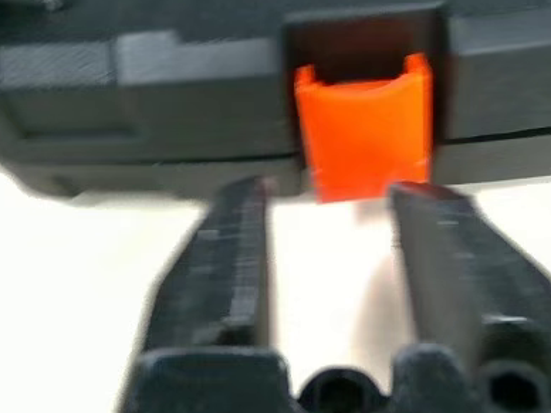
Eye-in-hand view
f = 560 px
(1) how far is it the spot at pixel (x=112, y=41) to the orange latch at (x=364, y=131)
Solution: 60 millimeters.
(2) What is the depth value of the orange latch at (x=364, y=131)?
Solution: 126 millimeters.
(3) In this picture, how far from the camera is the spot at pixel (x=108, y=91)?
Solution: 128 millimeters.
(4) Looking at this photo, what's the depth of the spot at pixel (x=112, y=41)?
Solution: 126 millimeters.
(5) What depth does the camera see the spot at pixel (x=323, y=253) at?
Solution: 155 millimeters.
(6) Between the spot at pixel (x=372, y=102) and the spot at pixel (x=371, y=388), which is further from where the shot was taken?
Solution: The spot at pixel (x=372, y=102).
